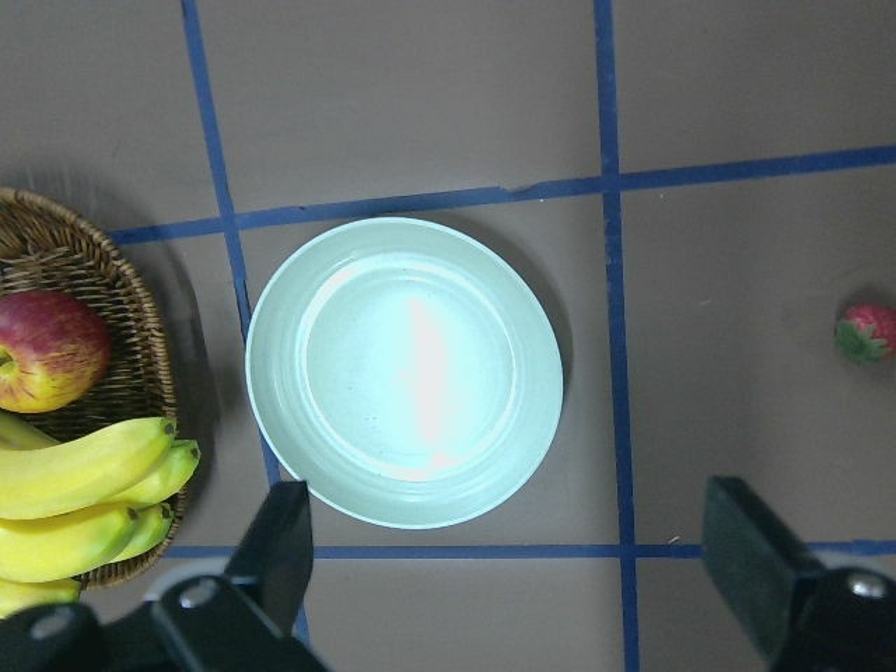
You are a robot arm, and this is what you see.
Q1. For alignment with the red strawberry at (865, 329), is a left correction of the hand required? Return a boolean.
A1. false

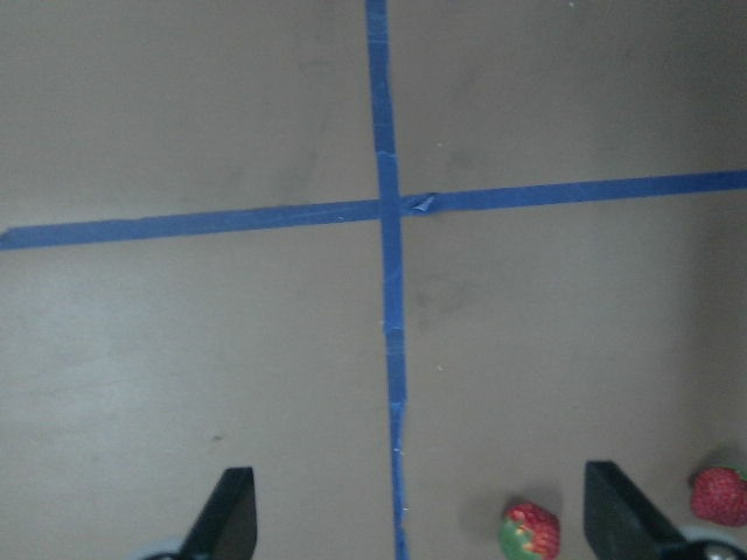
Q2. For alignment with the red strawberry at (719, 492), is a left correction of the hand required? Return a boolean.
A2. false

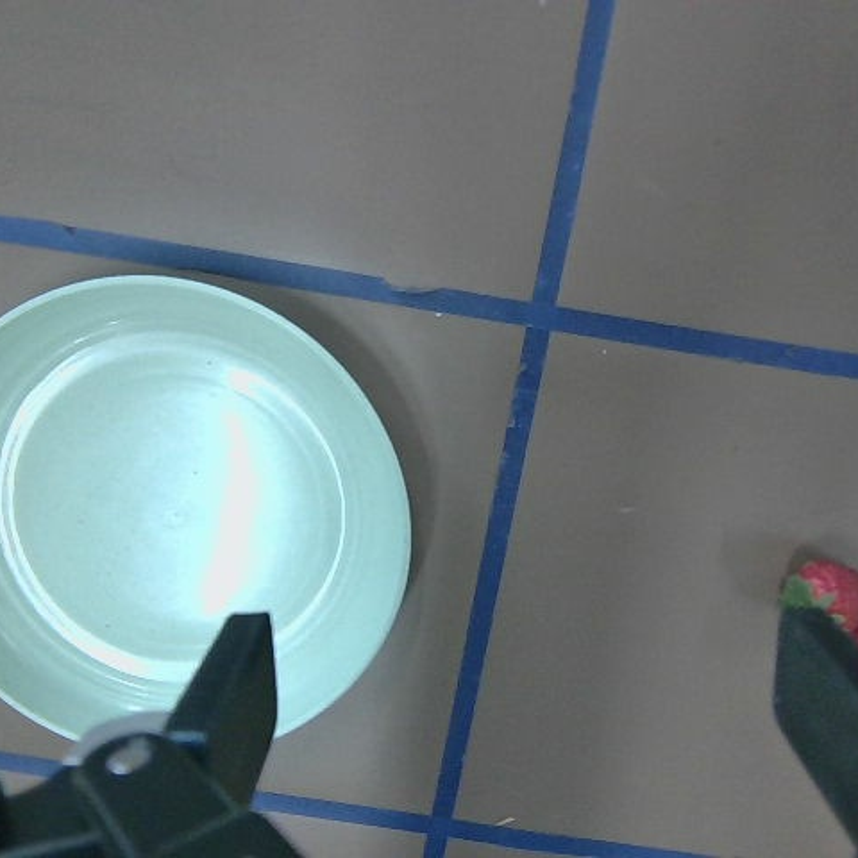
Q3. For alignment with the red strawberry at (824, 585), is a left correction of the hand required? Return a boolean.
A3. false

